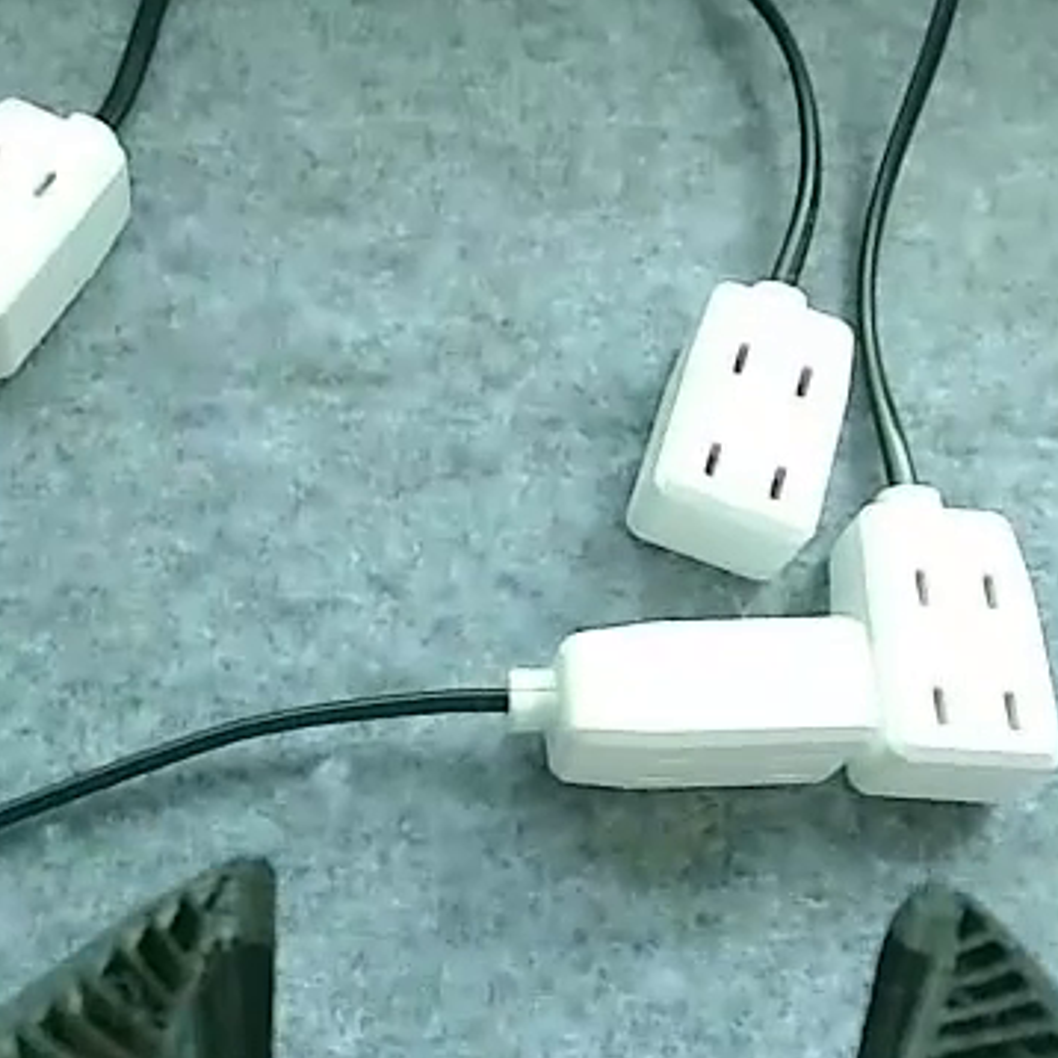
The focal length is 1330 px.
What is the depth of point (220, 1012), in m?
0.107
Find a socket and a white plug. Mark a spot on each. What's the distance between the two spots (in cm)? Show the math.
Socket: pixel (947, 648), depth ≈ 21.8 cm
White plug: pixel (710, 704), depth ≈ 20.7 cm
Difference across the image ≈ 4.2 cm
Depth difference = 21.8 - 20.7 = 1.1 cm
Straight-line distance = sqrt(difference across the image^2 + depth difference^2) = sqrt(4.2^2 + 1.1^2) = 4.3 cm
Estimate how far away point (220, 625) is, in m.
0.232
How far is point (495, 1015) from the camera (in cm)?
21.5
